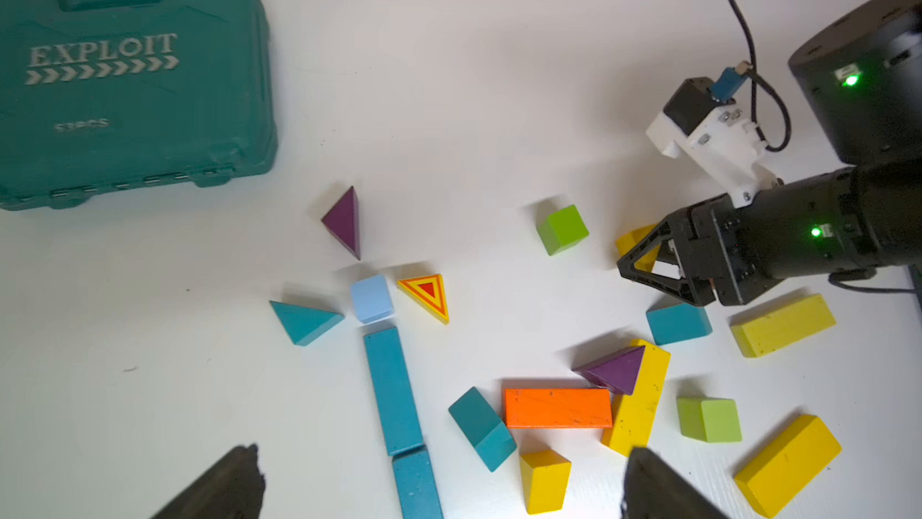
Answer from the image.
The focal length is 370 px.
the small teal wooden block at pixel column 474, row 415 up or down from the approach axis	Down.
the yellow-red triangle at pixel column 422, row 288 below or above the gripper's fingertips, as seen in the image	Above.
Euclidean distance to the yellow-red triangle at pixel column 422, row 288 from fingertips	8.5 inches.
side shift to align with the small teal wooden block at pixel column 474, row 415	Right 1.0 inches.
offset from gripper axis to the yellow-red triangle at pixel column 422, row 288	Left 0.6 inches / down 2.9 inches.
